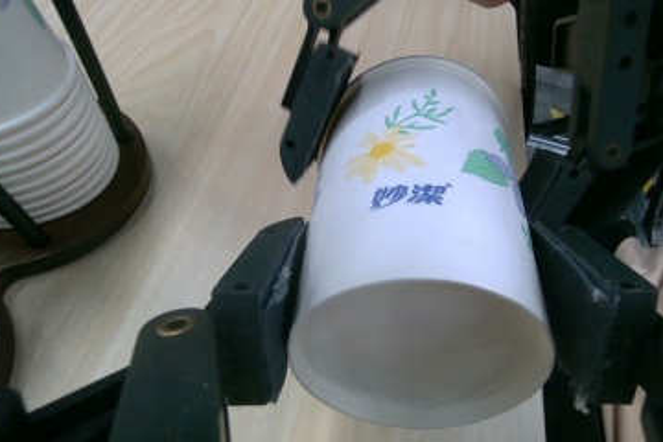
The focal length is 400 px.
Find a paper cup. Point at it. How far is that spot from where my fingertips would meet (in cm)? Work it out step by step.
Where the fingertips would meet: pixel (411, 247), depth: about 11.4 cm
Paper cup: pixel (422, 345), depth: about 8.0 cm
Ahead = object depth - fingertip depth = 8.0 - 11.4 = -3.4 cm
Right of the fingertips: about -0.1 cm
Down from the fingertips: about 1.7 cm
Distance = sqrt(ahead^2 + right^2 + down^2) = sqrt((-3.4)^2 + (-0.1)^2 + 1.7^2) = 3.8 cm
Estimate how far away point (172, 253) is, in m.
0.188
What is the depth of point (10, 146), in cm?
13.9
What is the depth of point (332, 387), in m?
0.089
